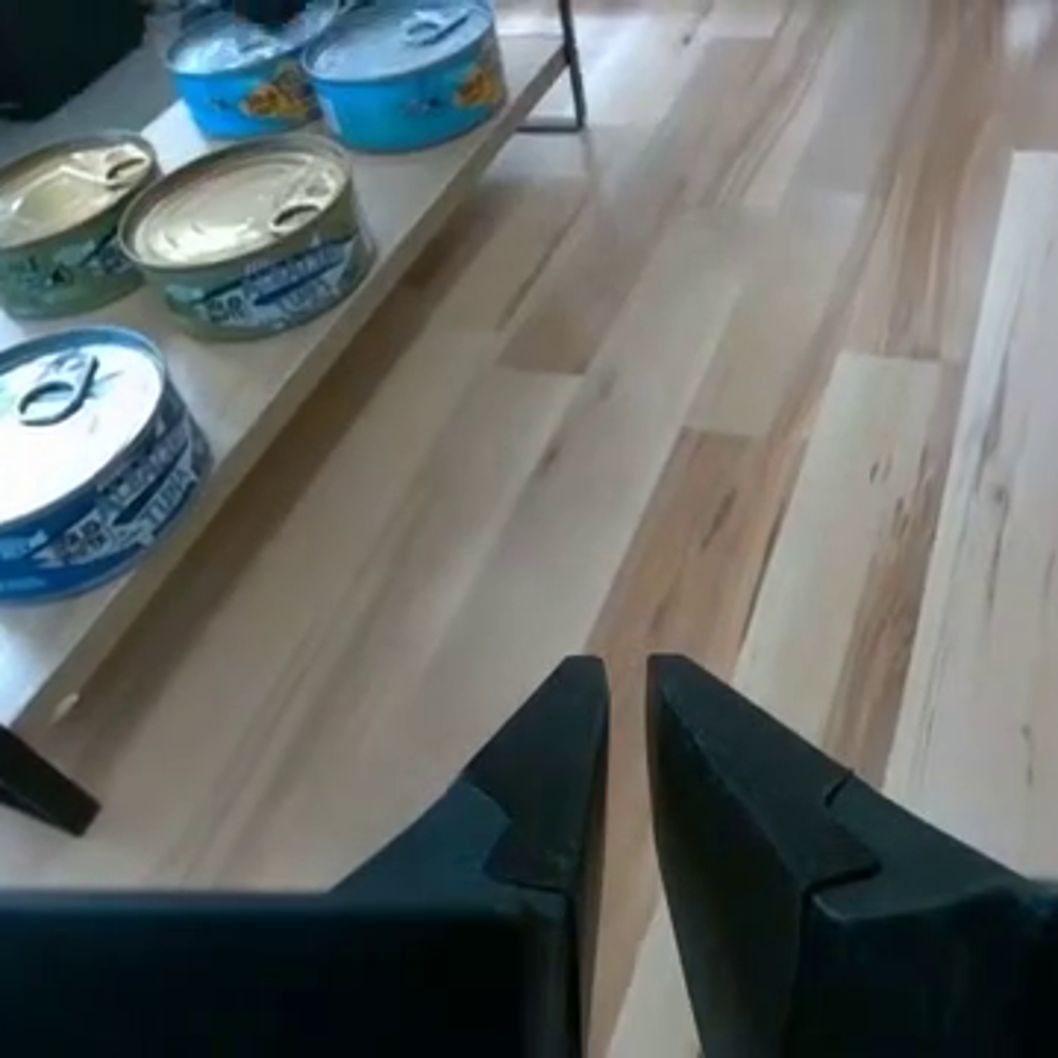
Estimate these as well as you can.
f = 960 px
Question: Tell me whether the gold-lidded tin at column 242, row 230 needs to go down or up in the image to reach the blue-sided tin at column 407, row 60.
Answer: up

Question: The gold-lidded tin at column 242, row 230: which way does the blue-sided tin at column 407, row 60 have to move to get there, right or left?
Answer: left

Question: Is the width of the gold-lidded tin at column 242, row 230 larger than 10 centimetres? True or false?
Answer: false

